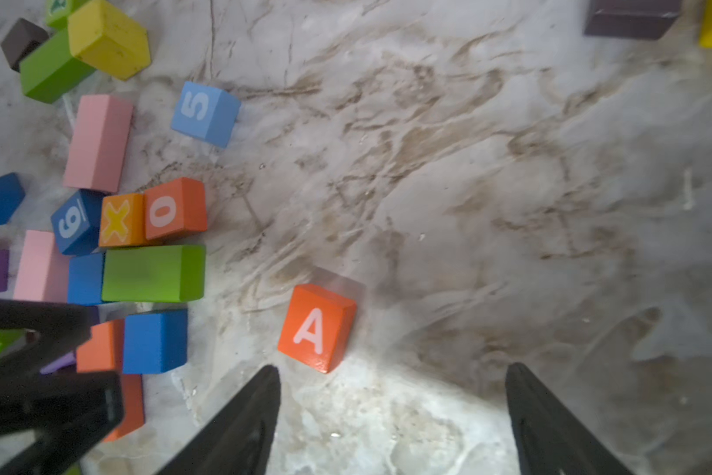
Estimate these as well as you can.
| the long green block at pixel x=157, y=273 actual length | 2.4 inches |
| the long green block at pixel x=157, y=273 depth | 6.5 inches |
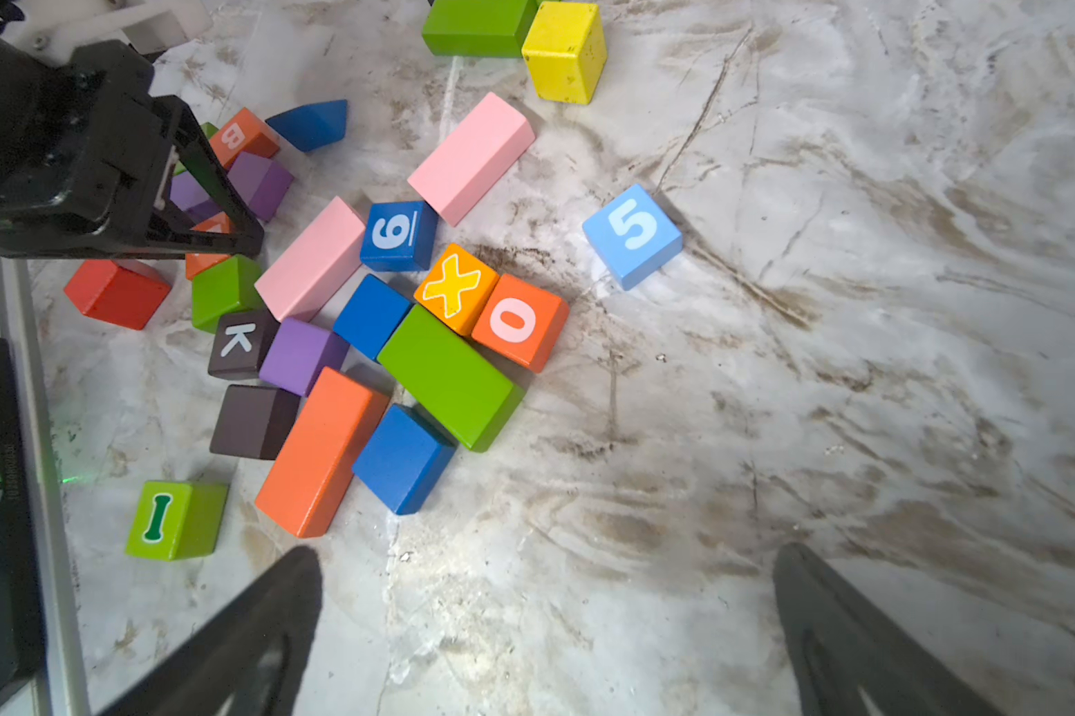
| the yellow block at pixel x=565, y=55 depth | 8.2 inches |
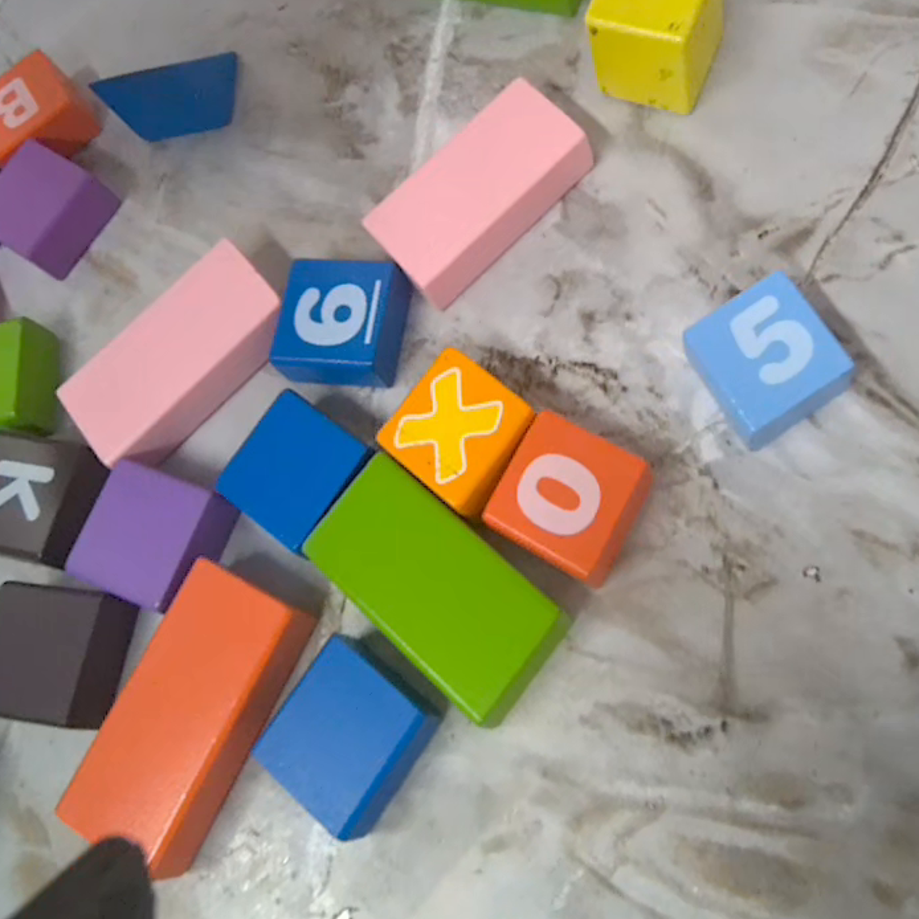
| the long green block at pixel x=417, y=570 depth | 8.1 inches |
